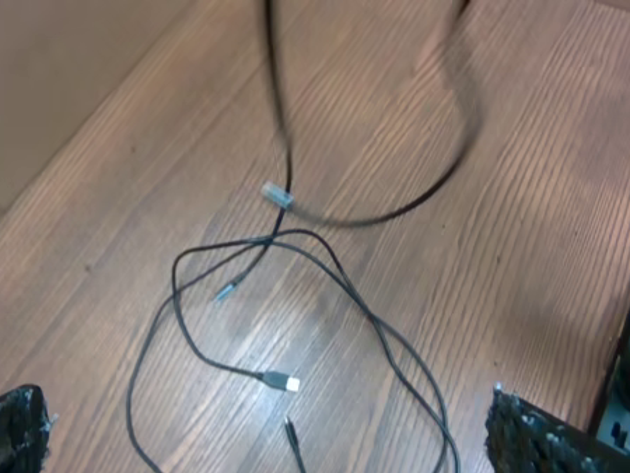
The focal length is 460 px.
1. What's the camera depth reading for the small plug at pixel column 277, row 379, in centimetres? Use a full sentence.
The small plug at pixel column 277, row 379 sits 51.8 centimetres from the camera.
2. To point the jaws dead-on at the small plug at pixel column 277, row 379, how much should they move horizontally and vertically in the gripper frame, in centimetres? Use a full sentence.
The in-plane displacement from the gripper axis to the small plug at pixel column 277, row 379 amounts to 0.3 centimetres right and 28.6 centimetres down.
